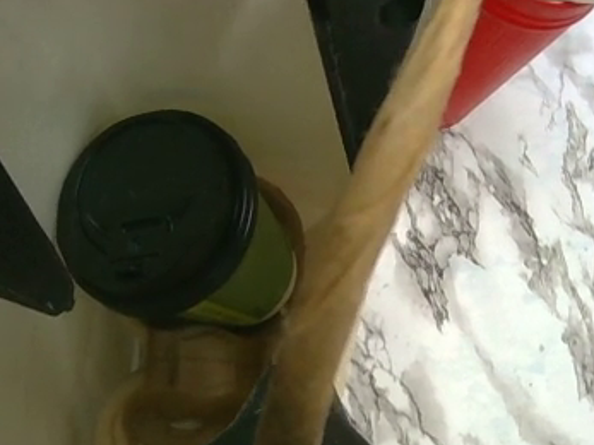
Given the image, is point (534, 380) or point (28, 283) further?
point (534, 380)

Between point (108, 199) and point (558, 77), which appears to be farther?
point (558, 77)

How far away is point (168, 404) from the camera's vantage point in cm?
34.2

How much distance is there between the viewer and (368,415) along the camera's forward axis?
41.9cm

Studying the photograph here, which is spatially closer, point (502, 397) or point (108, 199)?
point (108, 199)

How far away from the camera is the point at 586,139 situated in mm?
531

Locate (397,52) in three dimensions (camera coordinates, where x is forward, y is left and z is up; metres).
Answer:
(0.117, -0.017, 0.029)

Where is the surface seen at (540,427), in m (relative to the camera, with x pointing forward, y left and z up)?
(0.451, -0.170, -0.143)

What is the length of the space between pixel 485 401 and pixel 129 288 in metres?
0.28

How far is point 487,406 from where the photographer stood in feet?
1.46

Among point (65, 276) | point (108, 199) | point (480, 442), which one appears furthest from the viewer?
point (480, 442)

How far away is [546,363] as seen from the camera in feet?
1.53

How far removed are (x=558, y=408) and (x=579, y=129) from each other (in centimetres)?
22.1

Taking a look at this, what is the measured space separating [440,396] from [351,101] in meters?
0.35

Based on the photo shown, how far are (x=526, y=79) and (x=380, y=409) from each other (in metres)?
0.28

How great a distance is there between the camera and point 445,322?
0.45 meters

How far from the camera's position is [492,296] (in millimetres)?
468

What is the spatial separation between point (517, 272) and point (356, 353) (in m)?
0.14

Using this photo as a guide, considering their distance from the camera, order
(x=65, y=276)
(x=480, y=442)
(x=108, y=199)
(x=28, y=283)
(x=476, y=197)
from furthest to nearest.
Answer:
(x=476, y=197) > (x=480, y=442) > (x=108, y=199) > (x=65, y=276) > (x=28, y=283)

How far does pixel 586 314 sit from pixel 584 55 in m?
0.21

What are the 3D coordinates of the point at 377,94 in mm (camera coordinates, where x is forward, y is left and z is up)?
(129, -15, 24)

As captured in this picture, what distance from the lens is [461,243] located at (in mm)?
473

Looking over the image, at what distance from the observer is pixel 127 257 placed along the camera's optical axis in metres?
0.27
